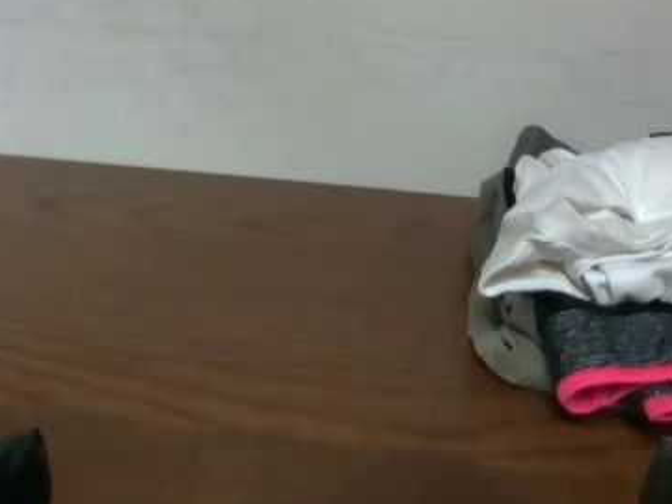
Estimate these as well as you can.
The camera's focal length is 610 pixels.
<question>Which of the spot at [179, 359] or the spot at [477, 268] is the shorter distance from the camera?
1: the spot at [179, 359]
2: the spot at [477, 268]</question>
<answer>1</answer>
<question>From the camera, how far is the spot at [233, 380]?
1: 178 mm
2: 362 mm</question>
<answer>2</answer>
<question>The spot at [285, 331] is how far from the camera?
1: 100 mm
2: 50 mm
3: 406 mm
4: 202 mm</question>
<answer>3</answer>
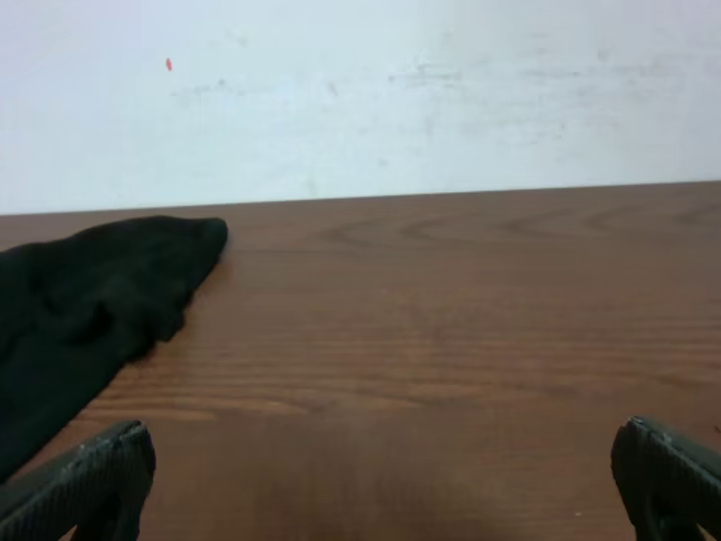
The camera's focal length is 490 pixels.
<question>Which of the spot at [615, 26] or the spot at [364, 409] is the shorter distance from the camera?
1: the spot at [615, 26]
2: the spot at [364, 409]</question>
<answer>2</answer>
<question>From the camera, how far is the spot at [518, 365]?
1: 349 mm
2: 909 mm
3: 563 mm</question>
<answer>1</answer>
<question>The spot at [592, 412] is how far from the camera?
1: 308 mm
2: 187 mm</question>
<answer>1</answer>
